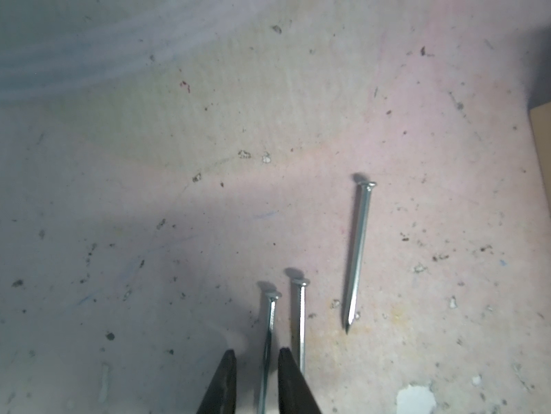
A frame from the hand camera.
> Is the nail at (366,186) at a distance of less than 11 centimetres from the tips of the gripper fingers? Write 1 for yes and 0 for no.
1
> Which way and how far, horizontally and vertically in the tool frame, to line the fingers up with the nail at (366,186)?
right 4.6 centimetres / up 5.7 centimetres
